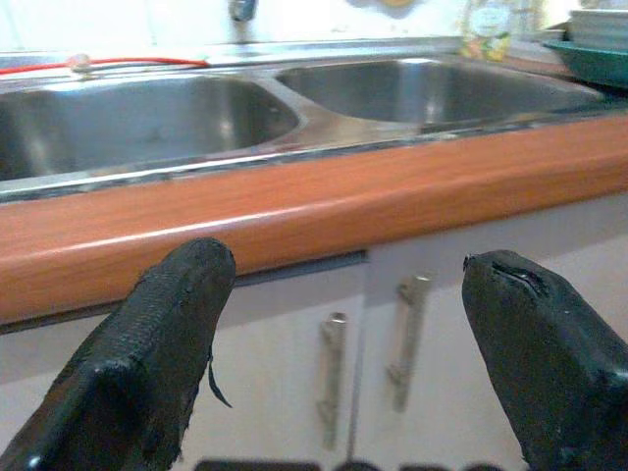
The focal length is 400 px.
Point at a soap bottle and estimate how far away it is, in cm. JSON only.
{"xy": [487, 17], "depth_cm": 67.6}
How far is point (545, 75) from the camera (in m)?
0.535
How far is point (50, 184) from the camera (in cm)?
22.3
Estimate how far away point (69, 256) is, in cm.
17.8
